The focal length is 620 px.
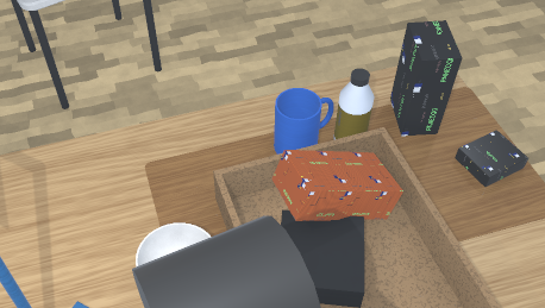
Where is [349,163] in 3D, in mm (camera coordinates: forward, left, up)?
(999, -121, -16)

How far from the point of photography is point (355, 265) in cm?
91.7

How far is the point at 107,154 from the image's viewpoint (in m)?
1.117

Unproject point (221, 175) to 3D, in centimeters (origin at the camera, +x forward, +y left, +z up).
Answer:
(99.3, 8.1, -3.5)

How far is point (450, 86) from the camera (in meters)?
1.071

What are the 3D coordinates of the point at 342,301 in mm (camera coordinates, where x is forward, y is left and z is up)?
(916, -101, -217)

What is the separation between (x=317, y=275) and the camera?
0.905m

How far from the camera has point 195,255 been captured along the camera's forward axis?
1.236ft

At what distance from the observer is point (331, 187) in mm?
927

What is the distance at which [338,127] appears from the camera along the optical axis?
1.103 metres

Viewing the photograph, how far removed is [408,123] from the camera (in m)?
1.131

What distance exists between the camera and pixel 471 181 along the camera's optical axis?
1.091 m
